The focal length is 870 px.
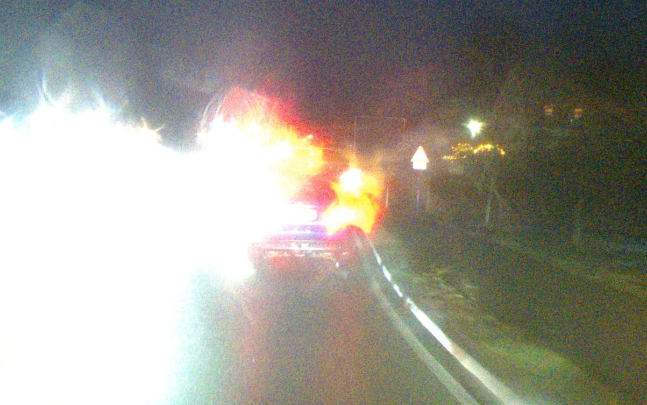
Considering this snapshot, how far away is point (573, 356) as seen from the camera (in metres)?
7.10

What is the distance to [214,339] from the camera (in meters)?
8.13

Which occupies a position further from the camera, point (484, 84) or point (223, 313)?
point (484, 84)

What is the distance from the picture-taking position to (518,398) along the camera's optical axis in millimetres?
6384

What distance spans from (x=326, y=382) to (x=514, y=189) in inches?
1793

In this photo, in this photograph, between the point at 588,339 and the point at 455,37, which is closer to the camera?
the point at 588,339

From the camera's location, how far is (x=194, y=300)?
1095 cm

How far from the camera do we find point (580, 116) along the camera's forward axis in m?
23.4

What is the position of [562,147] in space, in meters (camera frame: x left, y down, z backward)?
(-6.35, -1.39, -23.55)

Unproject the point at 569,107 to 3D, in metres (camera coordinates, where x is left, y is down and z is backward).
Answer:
(-6.52, -2.40, -23.46)

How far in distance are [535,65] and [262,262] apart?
44.1ft

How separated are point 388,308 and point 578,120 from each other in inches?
599

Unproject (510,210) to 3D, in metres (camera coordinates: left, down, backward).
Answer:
(-10.91, 0.42, -51.64)

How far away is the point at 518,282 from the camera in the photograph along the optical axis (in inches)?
508

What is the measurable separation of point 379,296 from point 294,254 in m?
2.36

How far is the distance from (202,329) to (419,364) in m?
2.35

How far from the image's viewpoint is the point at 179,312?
9929mm

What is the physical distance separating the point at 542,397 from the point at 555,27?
18.9 m

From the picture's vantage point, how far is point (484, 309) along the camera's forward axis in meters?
9.51

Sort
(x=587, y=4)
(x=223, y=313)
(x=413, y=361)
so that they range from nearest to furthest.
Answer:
(x=413, y=361) → (x=223, y=313) → (x=587, y=4)

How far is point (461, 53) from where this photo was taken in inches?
1652

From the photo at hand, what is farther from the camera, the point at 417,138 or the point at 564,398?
the point at 417,138

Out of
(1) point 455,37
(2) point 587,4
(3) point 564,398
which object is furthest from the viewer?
(1) point 455,37
